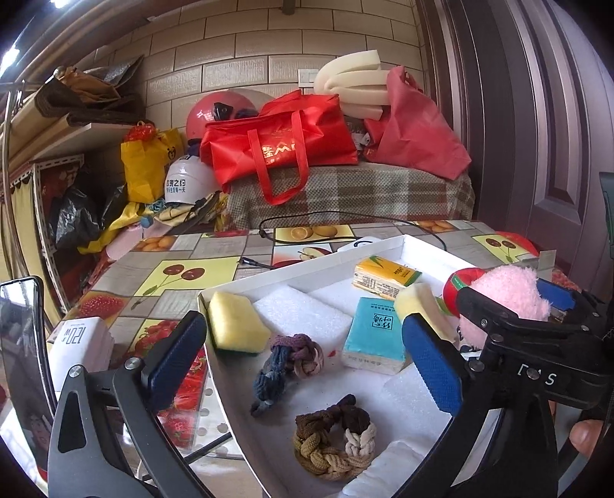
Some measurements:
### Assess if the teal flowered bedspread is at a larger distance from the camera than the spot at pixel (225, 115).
I can't answer that: there isn't a teal flowered bedspread in the photo.

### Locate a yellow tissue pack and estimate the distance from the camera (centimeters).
(385, 276), 26 cm

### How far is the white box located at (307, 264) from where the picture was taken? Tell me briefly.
In this image, the depth of the white box located at (307, 264) is roughly 27 cm.

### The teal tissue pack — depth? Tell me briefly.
Relative to the camera, the teal tissue pack sits at a depth of 18 cm.

